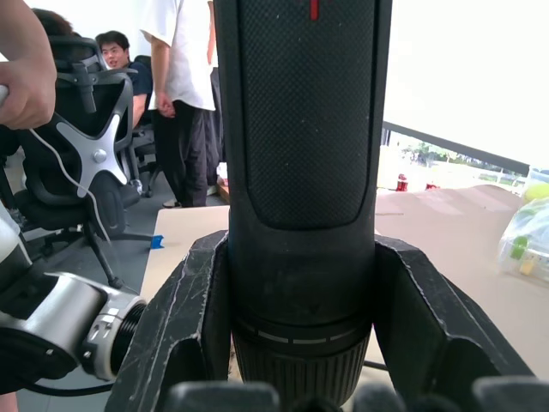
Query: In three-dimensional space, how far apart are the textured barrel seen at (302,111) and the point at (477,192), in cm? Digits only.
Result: 87.1
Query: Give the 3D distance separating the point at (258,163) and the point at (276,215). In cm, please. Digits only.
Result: 1.1
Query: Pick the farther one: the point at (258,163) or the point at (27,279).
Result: point at (27,279)
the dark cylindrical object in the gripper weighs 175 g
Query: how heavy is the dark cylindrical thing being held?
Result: 175 g
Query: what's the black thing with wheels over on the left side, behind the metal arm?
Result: an office chair
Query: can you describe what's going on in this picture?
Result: a gripper is holding a dark cylindrical object with a textured panel and a small red mark, right in front of the camera. behind it there's a light tan table with a clear plastic bag on the right. on the left there are people, office chairs and part of a silver and black robot arm.
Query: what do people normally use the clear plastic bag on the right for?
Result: carrying or storing things
